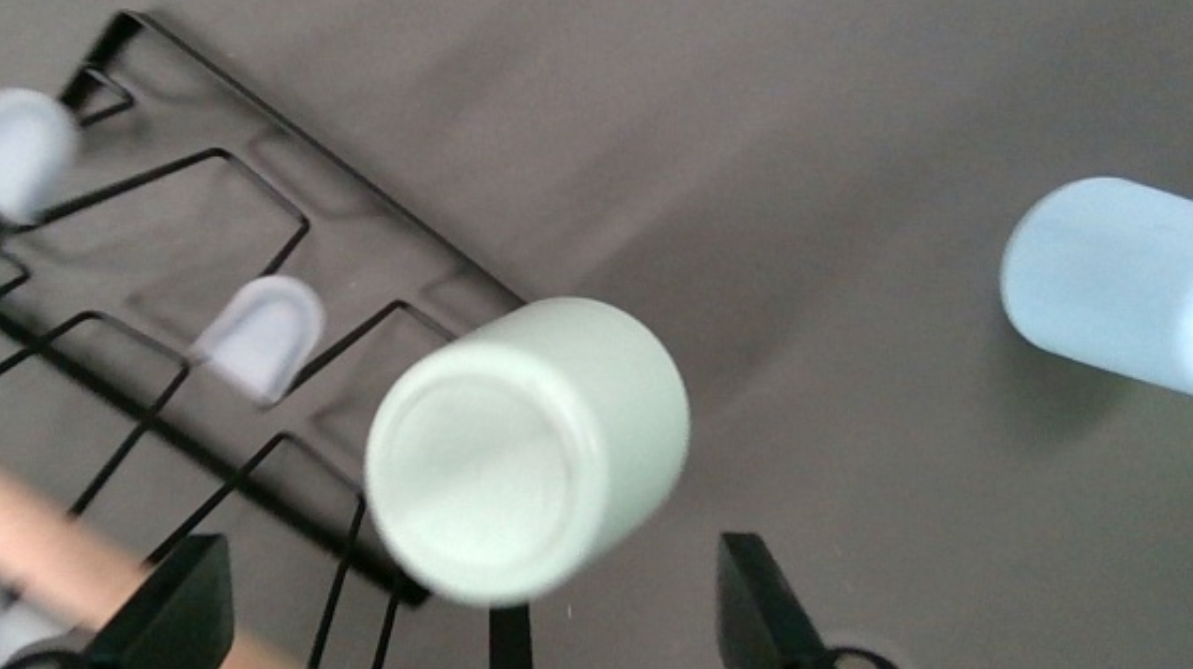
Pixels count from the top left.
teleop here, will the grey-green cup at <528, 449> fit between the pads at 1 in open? No.
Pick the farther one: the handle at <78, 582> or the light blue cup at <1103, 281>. The light blue cup.
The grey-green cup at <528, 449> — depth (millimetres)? About 170 mm.
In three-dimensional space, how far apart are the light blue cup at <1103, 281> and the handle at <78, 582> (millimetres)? About 329 mm.
